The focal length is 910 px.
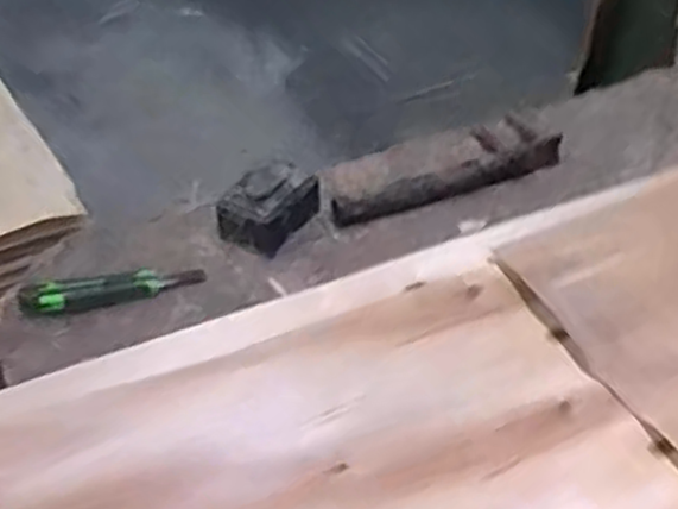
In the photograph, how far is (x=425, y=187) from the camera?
43.31 inches

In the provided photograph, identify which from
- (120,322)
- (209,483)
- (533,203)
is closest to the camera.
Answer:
(209,483)

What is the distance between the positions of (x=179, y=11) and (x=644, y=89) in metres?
1.77

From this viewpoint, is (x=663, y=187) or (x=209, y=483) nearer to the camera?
(x=209, y=483)

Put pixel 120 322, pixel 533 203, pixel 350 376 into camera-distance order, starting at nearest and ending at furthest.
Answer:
pixel 350 376 → pixel 120 322 → pixel 533 203

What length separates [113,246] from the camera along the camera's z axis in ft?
3.32

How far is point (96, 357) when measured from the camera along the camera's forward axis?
87.7cm

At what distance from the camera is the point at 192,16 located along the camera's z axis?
8.853ft

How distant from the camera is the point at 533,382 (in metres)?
0.85

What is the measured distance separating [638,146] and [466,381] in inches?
20.81

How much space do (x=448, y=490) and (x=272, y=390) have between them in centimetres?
17.7

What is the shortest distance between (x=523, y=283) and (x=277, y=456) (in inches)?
12.74

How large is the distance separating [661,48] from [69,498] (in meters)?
1.13

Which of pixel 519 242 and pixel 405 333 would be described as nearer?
pixel 405 333

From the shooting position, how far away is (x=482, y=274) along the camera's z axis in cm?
94.7

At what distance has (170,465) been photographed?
0.75m

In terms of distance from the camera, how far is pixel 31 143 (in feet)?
5.57

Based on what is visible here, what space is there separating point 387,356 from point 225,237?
26.6 centimetres

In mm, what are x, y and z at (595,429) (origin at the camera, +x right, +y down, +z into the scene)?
(234, 160, 824)

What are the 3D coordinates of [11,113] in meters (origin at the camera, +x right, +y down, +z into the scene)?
(-0.618, -0.266, 1.728)

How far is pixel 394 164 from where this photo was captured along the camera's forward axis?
1151 millimetres

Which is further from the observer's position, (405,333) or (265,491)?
(405,333)

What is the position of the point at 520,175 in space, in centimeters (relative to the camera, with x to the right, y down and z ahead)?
(22.4, -9.7, 111.8)
